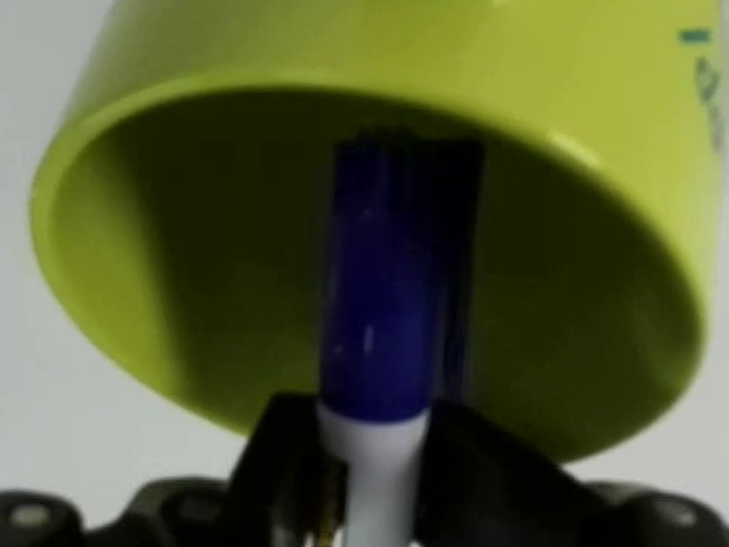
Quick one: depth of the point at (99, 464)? Close to 45.3 cm.
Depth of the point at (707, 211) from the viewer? Estimated at 13.4 cm.
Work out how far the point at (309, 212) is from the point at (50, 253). Around 6.0 cm.
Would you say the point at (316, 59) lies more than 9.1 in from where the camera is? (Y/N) N
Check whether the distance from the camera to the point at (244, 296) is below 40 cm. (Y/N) Y
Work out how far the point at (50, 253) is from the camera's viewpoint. Somewhere near 14.6 cm.
